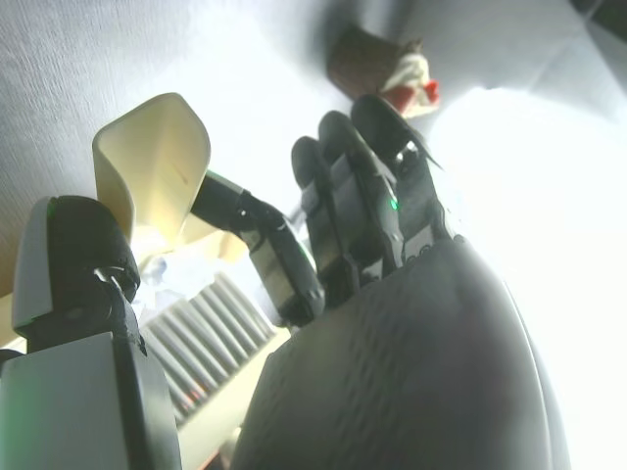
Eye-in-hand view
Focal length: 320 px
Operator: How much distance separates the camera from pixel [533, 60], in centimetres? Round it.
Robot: Somewhere near 24 cm.
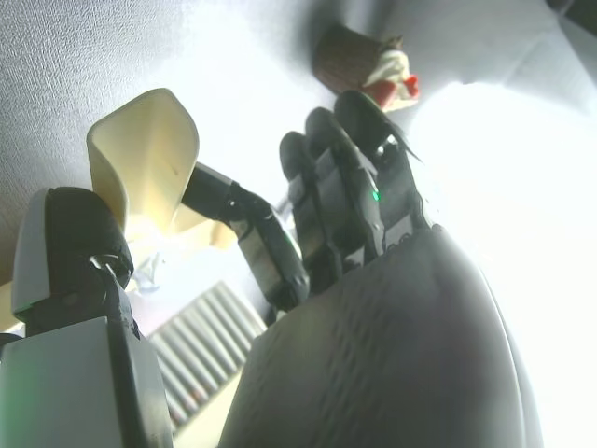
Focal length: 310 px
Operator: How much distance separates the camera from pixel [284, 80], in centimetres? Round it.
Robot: Somewhere near 23 cm.
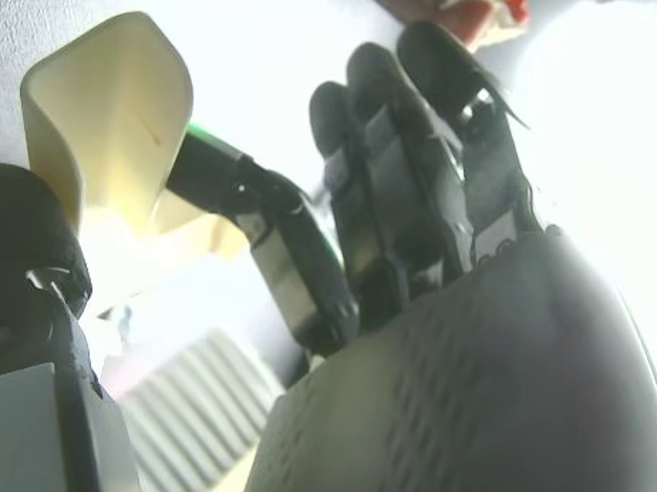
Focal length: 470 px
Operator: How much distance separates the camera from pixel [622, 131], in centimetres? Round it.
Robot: Somewhere near 29 cm.
